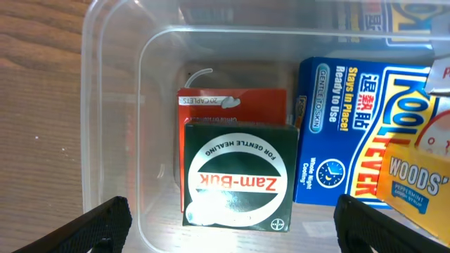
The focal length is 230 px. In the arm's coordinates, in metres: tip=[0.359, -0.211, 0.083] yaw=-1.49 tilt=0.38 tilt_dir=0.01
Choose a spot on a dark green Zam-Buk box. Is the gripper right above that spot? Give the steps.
Dark green Zam-Buk box: pixel (239, 174)
Going straight down, the gripper lands at: (223, 182)
Error right in the picture ≈ 0.009 m
Error up in the picture ≈ 0.004 m
Picture right, in the arm's axes = (cos(yaw), sin(yaw)) = (cos(-1.49), sin(-1.49)) = (0.081, -0.997)
Picture up, in the arm's axes = (-sin(yaw), cos(yaw)) = (0.997, 0.081)
Move = error right * picture right + error up * picture up = 0.009 * (0.081, -0.997) + 0.004 * (0.997, 0.081) = (0.005, -0.009) m
Target = tip + move = (0.359, -0.211) + (0.005, -0.009) = (0.364, -0.220) m
Length of the move = sqrt(0.005^2 + (-0.009)^2) = 0.010 m
Lined up (within 0.02 m)? 0.010 < 0.02, so yes
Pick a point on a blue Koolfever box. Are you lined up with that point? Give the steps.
Blue Koolfever box: pixel (358, 141)
Going straight down, the gripper lands at: (223, 182)
Error right in the picture ≈ 0.094 m
Error up in the picture ≈ 0.020 m
Picture right, in the arm's axes = (cos(yaw), sin(yaw)) = (cos(-1.49), sin(-1.49)) = (0.081, -0.997)
Picture up, in the arm's axes = (-sin(yaw), cos(yaw)) = (0.997, 0.081)
Move = error right * picture right + error up * picture up = 0.094 * (0.081, -0.997) + 0.020 * (0.997, 0.081) = (0.028, -0.092) m
Target = tip + move = (0.359, -0.211) + (0.028, -0.092) = (0.387, -0.303) m
Length of the move = sqrt(0.028^2 + (-0.092)^2) = 0.096 m
Lined up (within 0.02 m)? 0.096 >= 0.02, so no
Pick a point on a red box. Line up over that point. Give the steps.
Red box: pixel (235, 102)
Going straight down, the gripper lands at: (223, 182)
Error right in the picture ≈ 0.008 m
Error up in the picture ≈ 0.047 m
Picture right, in the arm's axes = (cos(yaw), sin(yaw)) = (cos(-1.49), sin(-1.49)) = (0.081, -0.997)
Picture up, in the arm's axes = (-sin(yaw), cos(yaw)) = (0.997, 0.081)
Move = error right * picture right + error up * picture up = 0.008 * (0.081, -0.997) + 0.047 * (0.997, 0.081) = (0.048, -0.004) m
Target = tip + move = (0.359, -0.211) + (0.048, -0.004) = (0.407, -0.215) m
Length of the move = sqrt(0.048^2 + (-0.004)^2) = 0.048 m
Lined up already (within 0.02 m)? 0.048 >= 0.02, so no
